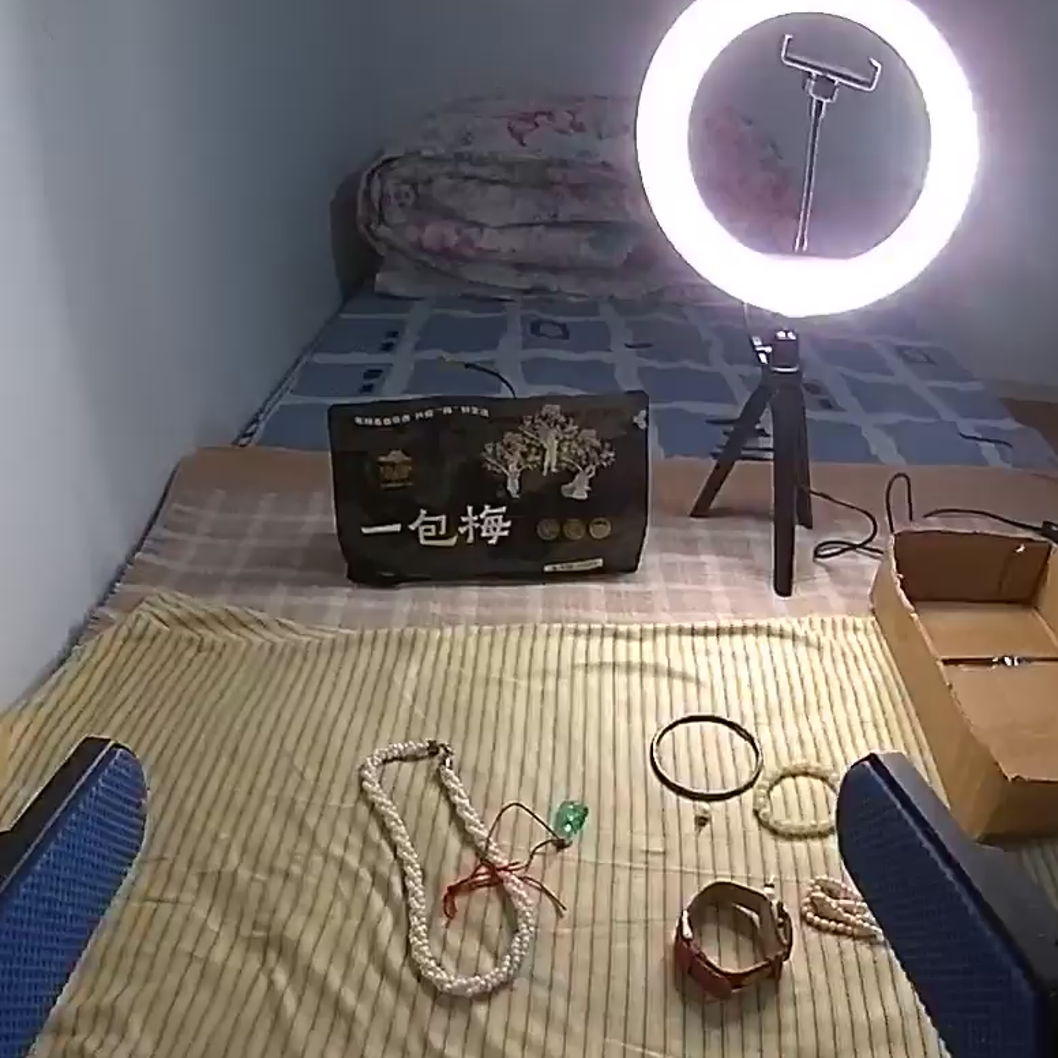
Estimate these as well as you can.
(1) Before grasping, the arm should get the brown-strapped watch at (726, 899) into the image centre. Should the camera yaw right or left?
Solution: right
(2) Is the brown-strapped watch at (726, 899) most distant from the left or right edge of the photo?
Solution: left
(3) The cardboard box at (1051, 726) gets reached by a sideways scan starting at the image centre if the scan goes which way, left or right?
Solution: right
